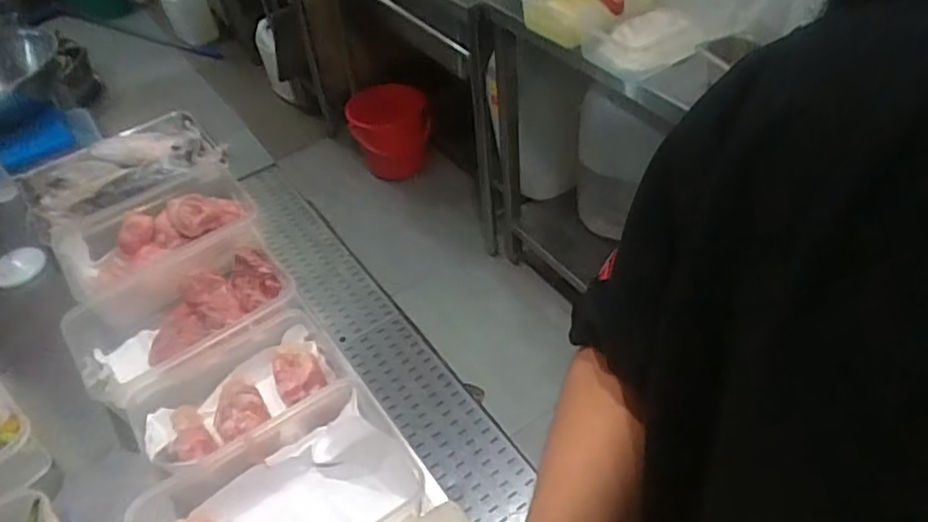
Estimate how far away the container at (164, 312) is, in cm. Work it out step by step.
Endpoints: (79, 369), (267, 250)
Actual size ≈ 28.4 cm
Size in pixels = √((267 − 79)² + (369 − 250)²) = 222 px
Focal length ≈ 640 px
Depth = focal length × actual size / size in pixels = 640 × 28.4 / 222 = 81.9 cm
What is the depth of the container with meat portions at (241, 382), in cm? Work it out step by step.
Endpoints: (146, 456), (340, 351)
Actual size ≈ 25.2 cm
Size in pixels = √((340 − 146)² + (456 − 351)²) = 221 px
Depth = focal length × actual size / size in pixels = 640 × 25.2 / 221 = 73.0 cm
